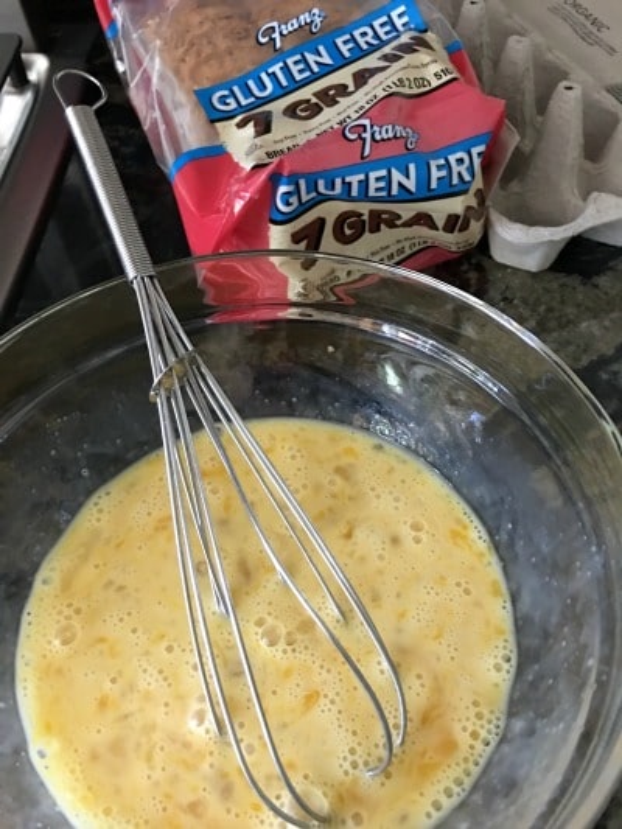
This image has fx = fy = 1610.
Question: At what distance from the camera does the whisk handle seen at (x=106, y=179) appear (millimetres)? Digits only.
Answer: 663

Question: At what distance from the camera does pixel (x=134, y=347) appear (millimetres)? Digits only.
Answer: 732

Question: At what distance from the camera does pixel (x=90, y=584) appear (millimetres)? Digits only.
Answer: 693

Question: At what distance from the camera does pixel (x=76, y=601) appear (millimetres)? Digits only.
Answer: 689

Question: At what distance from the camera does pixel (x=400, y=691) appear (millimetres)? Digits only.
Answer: 634

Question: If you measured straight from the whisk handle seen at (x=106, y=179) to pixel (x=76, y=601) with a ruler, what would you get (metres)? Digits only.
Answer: 0.179

